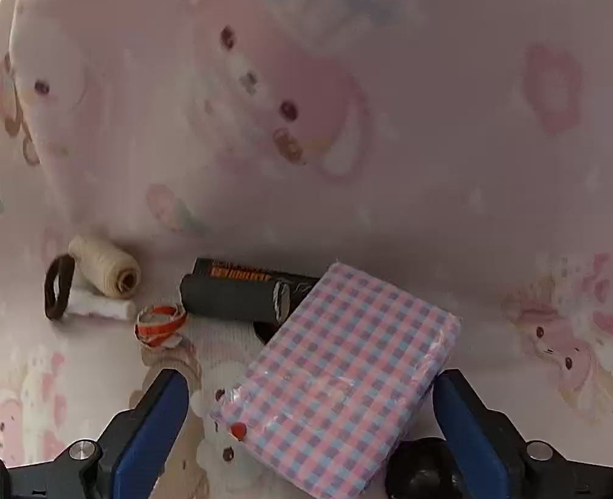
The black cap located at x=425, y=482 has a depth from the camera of 3.9 in.
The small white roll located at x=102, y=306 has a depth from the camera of 6.5 in.
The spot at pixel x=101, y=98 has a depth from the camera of 5.0 in.
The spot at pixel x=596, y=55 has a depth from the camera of 2.7 in.
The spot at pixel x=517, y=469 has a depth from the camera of 2.4 in.
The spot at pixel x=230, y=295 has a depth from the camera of 6.1 in.
